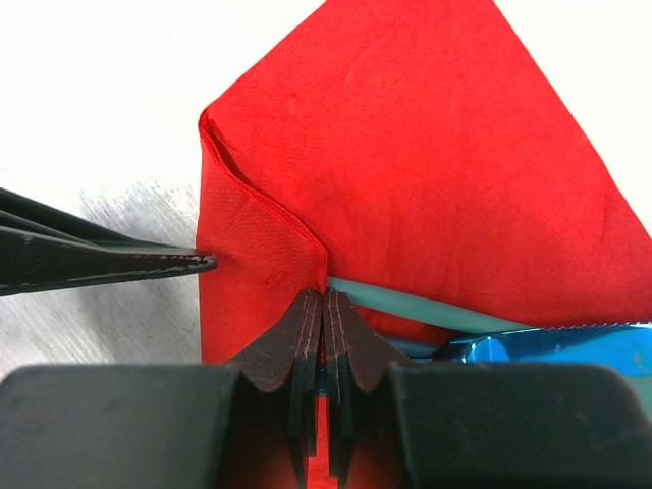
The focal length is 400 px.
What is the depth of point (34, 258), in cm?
9.1
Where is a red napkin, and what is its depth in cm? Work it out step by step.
Position in the image: (399, 152)
Edges: (202, 187), (594, 149)
Size in the image = √((594 - 202)² + (187 - 149)²) = 394 px
Physical size ≈ 13.7 cm
Depth = focal length · physical size / size in the image = 400 · 13.7 / 394 = 13.9 cm
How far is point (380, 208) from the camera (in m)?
0.146
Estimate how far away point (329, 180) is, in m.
0.148
